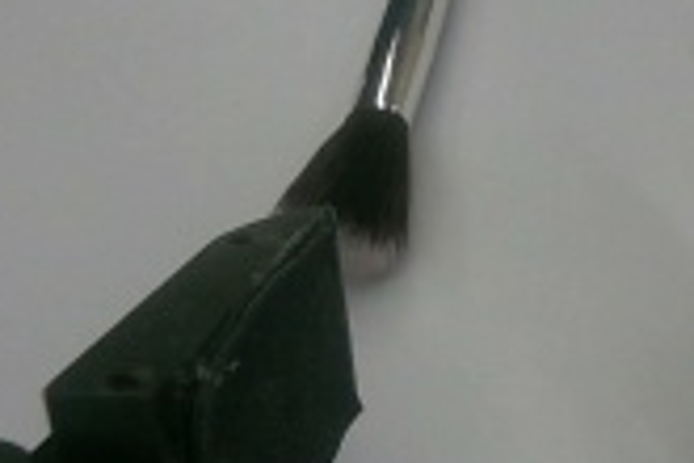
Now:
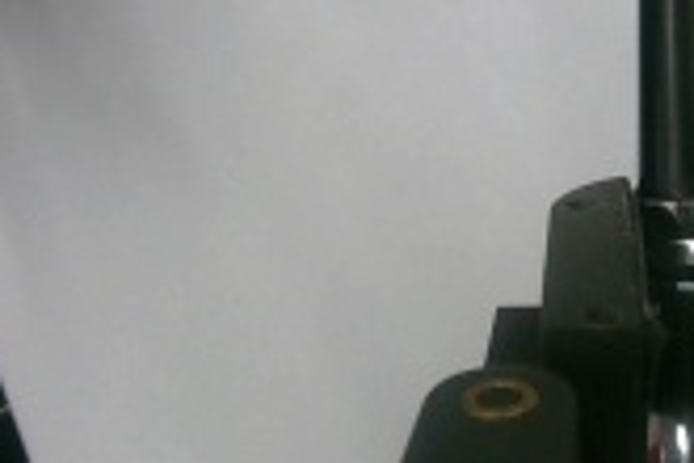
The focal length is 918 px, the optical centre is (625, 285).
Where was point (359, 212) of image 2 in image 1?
[93, 26]
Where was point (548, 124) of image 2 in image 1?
out of view
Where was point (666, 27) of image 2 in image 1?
moved
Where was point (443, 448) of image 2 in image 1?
on the gripper
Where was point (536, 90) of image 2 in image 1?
out of view
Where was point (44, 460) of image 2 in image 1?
out of view
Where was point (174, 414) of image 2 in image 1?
out of view
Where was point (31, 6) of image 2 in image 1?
out of view
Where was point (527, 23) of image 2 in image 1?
out of view
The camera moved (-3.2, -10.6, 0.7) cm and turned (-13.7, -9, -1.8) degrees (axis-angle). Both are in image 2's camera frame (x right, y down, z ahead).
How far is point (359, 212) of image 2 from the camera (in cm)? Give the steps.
Match in image 1: (93, 26)
Lens distortion: small
Without the rotation = (93, 26) rotated by (13.7, 9, 1.8) degrees = (241, -217)
Parallax in y = -217 - 212 = -429 px
Pixels from centre = -217 - 285 = -502 px
Depth = (focal length × move down - pixels from centre × move ahead) / parallax = (918 × (-10.6) - (-502) × 0.7) / (-429) = (-9730.8 - (-351.4)) / (-429) = -9379.4 / (-429) = 21.9 cm
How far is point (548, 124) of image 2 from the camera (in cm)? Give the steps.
Match in image 1: out of view, so can't triangulate
Estimated depth ≈ 20.7 cm
